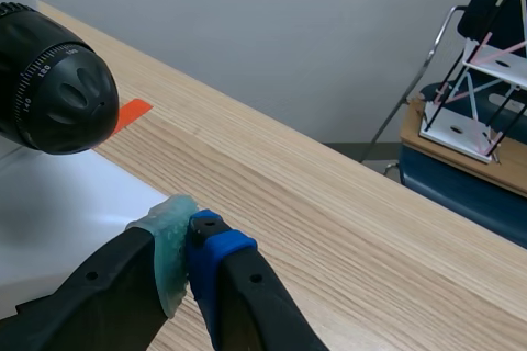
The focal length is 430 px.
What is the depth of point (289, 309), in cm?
8.1
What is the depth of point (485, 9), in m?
0.846
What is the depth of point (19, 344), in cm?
6.9
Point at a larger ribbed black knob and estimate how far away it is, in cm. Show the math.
Pixel: (7, 49)
Endpoints: (3, 135), (67, 30)
Span in the image = sqrt((67 - 3)^2 + (135 - 30)^2) = 123 px
Real span: about 5.1 cm
Depth = focal length * real span / span in the image = 430 * 5.1 / 123 = 17.8 cm
